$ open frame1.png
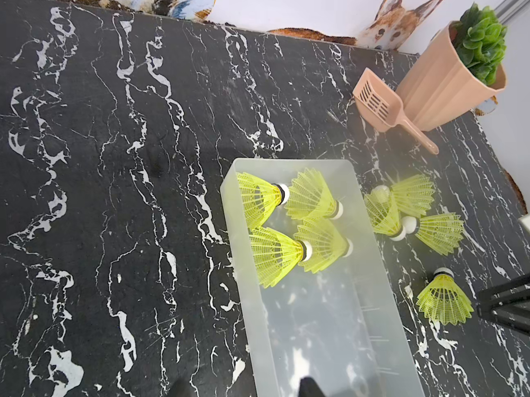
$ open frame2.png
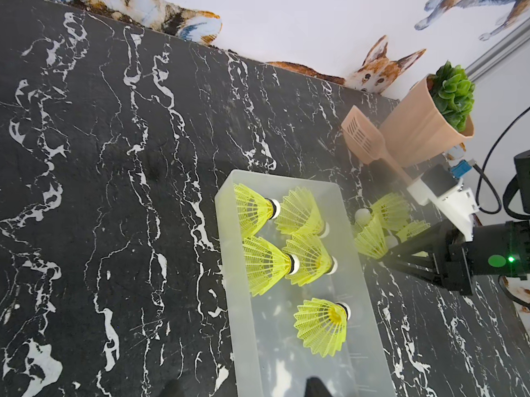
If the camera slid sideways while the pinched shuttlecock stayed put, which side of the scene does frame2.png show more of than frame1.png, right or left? right
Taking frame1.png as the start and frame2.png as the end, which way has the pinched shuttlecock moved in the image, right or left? left
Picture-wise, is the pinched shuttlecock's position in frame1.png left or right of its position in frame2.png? right
